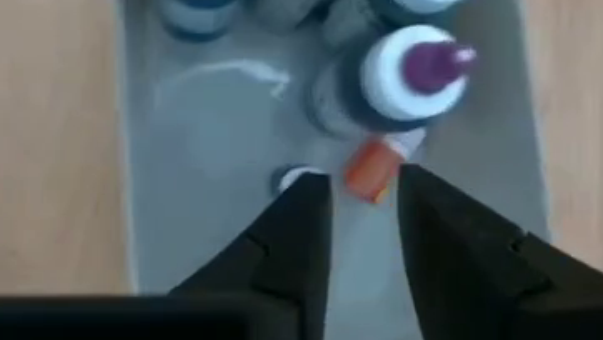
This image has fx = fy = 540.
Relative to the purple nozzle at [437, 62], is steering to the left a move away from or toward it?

Away from.

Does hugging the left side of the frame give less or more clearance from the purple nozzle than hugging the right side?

More.

